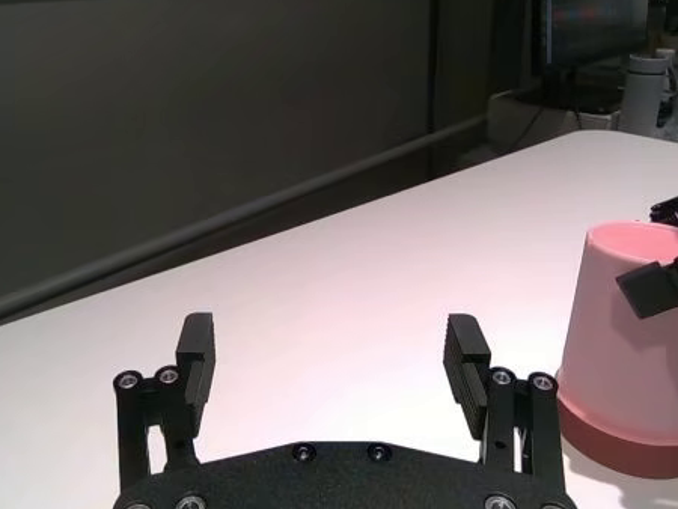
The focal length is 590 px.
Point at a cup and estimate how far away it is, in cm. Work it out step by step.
Pixel: (636, 330)
Opposite edges: (632, 473), (637, 223)
Span in pixels = sqrt((637 - 632)^2 + (473 - 223)^2) = 250 px
True span ≈ 11.3 cm
Depth = focal length * true span / span in pixels = 590 * 11.3 / 250 = 26.7 cm
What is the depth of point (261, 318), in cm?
40.0
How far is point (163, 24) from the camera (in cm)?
93.0
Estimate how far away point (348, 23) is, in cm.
125.0
